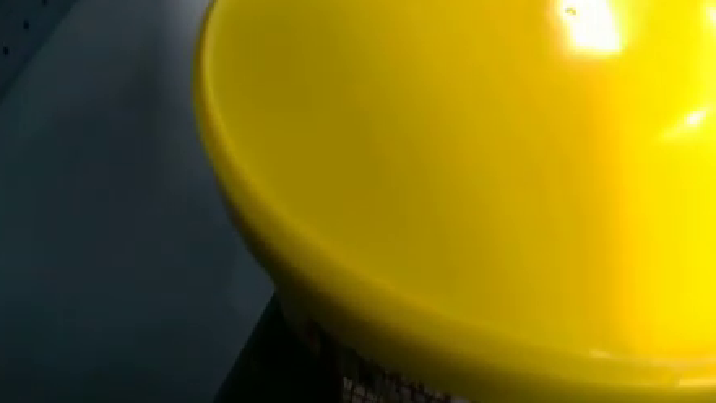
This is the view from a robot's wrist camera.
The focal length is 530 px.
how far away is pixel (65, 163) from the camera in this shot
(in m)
about 0.307m
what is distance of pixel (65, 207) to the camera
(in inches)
about 11.3in
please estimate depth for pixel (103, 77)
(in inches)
about 13.9in
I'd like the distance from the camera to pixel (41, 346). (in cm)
about 24.1cm
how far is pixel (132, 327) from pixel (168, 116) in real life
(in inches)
about 5.4in
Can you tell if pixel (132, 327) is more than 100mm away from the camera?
yes
